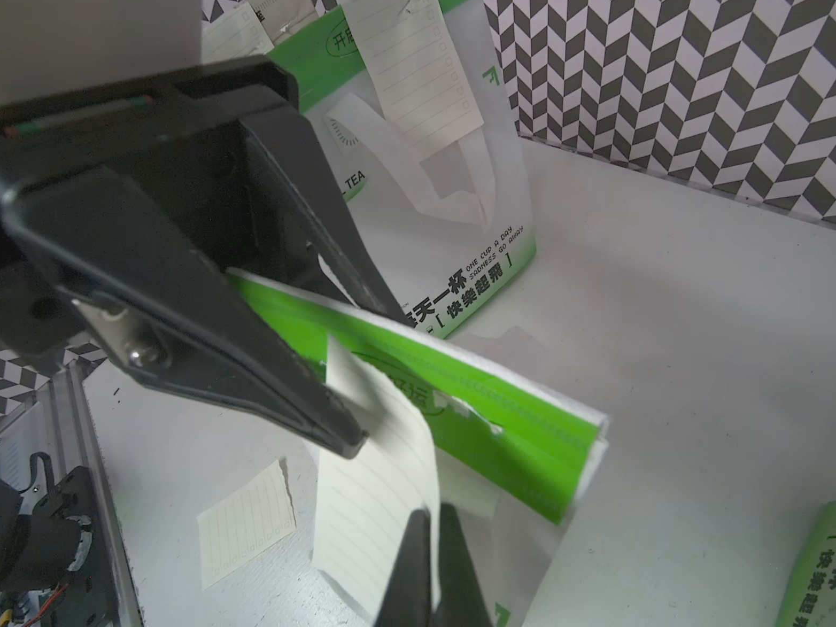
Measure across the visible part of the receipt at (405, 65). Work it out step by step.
True span ≈ 6.3 cm
Edges: (371, 79), (455, 47)
Span in the image = √((455 - 371)² + (79 - 47)²) = 90 px
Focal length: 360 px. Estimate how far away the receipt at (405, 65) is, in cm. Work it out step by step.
Distance from the camera = focal length × true span / span in the image = 360 × 6.3 / 90 = 25.2 cm
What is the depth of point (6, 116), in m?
0.072
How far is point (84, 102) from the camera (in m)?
0.081
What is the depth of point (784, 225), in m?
0.362
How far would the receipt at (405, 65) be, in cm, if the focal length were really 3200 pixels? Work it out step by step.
Distance from the camera = focal length × true span / span in the image = 3200 × 6.3 / 90 = 224.0 cm
